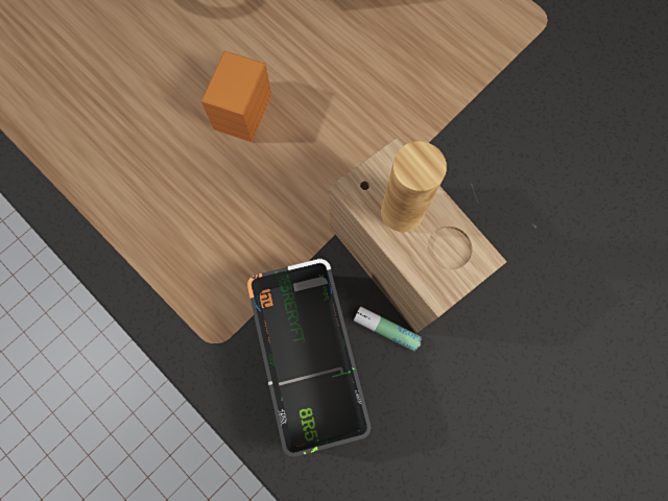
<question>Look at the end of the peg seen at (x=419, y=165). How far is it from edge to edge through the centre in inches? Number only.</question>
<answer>0.9</answer>
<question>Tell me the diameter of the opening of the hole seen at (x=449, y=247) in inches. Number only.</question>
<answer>1.0</answer>
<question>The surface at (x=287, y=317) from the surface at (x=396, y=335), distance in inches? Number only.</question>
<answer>2.8</answer>
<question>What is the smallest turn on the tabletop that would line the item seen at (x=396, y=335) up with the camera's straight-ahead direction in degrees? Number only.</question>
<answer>64</answer>
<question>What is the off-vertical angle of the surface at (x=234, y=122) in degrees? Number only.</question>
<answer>0</answer>
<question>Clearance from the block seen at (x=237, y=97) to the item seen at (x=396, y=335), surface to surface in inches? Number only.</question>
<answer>5.5</answer>
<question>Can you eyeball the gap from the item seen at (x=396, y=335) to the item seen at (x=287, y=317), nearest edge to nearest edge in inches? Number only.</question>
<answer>0.3</answer>
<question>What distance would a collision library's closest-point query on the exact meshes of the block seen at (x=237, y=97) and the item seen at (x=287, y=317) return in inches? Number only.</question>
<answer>4.1</answer>
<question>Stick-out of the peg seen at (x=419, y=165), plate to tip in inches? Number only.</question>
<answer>2.5</answer>
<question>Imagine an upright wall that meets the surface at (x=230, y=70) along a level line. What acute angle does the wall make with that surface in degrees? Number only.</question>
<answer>90</answer>
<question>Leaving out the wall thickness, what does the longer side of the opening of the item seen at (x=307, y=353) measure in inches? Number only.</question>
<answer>4.0</answer>
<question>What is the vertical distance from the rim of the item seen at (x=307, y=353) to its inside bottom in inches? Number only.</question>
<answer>1.6</answer>
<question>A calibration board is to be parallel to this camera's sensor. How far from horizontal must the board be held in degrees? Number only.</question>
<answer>15</answer>
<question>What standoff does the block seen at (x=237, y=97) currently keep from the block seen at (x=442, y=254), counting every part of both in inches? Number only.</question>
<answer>3.3</answer>
